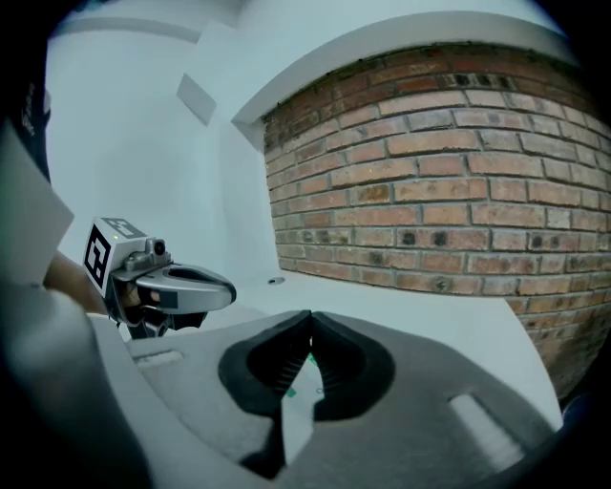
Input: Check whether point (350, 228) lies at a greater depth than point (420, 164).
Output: yes
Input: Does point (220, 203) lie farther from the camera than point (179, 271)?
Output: yes
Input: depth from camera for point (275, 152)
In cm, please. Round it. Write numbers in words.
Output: fifty-four centimetres
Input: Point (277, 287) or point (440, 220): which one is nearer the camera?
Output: point (440, 220)
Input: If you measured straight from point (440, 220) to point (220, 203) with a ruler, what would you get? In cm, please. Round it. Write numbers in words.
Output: sixty-eight centimetres
